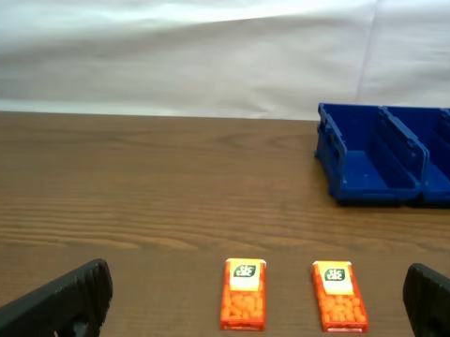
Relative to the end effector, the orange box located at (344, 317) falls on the right.
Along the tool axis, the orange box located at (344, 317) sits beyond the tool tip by 10.2 cm.
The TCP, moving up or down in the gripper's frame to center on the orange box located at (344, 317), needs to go 14.6 cm down.
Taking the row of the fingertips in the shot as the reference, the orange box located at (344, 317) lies below it.
